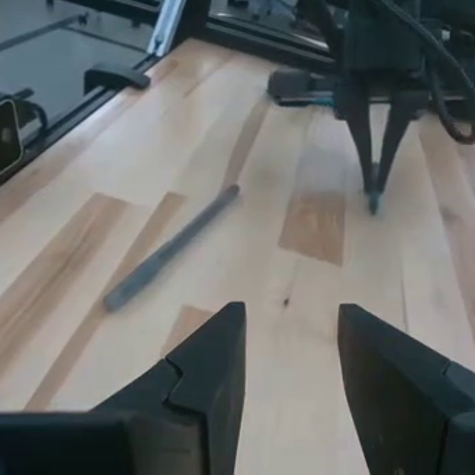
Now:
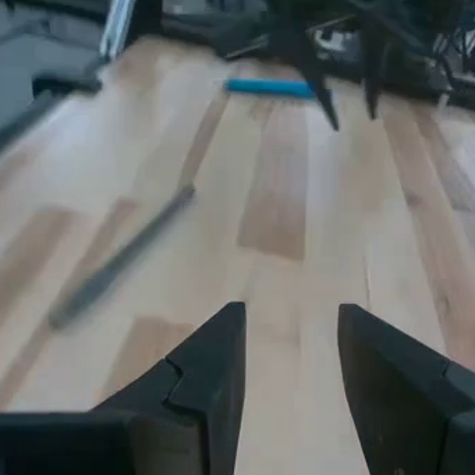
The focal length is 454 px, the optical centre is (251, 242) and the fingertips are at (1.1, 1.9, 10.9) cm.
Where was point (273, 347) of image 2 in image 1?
[310, 346]
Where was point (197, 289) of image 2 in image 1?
[241, 284]
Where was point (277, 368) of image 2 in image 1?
[312, 366]
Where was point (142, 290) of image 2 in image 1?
[190, 281]
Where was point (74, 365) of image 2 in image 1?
[126, 346]
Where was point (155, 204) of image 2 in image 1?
[201, 200]
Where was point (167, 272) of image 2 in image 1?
[214, 265]
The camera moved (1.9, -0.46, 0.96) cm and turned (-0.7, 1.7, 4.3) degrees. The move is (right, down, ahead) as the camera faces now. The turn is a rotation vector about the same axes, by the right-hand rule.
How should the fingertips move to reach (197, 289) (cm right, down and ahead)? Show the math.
Same point in image 1: (241, 284)
Lens distortion: small
With the camera's turn undone = (241, 284) rotated by (0.7, -1.7, -4.3) degrees = (231, 280)
Disparity in x = 231 − 197 = 34 px
Pixels from centre = 231 − 251 = -20 px
Depth = (focal length × move right − pixels from centre × move ahead) ÷ disparity = (454 × 1.9 − (-20) × 0.96) ÷ 34 = (862.6 − (-19.2)) ÷ 34 = 881.8 ÷ 34 = 25.9 cm
Right of the camera = (x − centre x) × depth ÷ focal length = (197 − 251) × 25.9 ÷ 454 = -3.1 cm
Down from the camera = (y − centre y) × depth ÷ focal length = (289 − 242) × 25.9 ÷ 454 = 2.7 cm
From the fingertips = (right, down, depth) − fingertips = (-3.1, 2.7, 25.9) − (1.1, 1.9, 10.9) = (-4.2, 0.8, 15.0) cm
Between the fingers? no
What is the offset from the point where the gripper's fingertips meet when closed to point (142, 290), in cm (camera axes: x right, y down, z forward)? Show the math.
Same point in image 1: (190, 281)
Lens distortion: small
With the camera's turn undone = (190, 281) rotated by (0.7, -1.7, -4.3) degrees = (179, 281)
Disparity in x = 179 − 142 = 37 px
Pixels from centre = 179 − 251 = -72 px
Depth = (focal length × move right − pixels from centre × move ahead) ÷ disparity = (454 × 1.9 − (-72) × 0.96) ÷ 37 = (862.6 − (-69.12)) ÷ 37 = 931.72 ÷ 37 = 25.2 cm
Right of the camera = (x − centre x) × depth ÷ focal length = (142 − 251) × 25.2 ÷ 454 = -6.1 cm
Down from the camera = (y − centre y) × depth ÷ focal length = (290 − 242) × 25.2 ÷ 454 = 2.7 cm
From the fingertips = (right, down, depth) − fingertips = (-6.1, 2.7, 25.2) − (1.1, 1.9, 10.9) = (-7.2, 0.8, 14.3) cm
Between the fingers? no
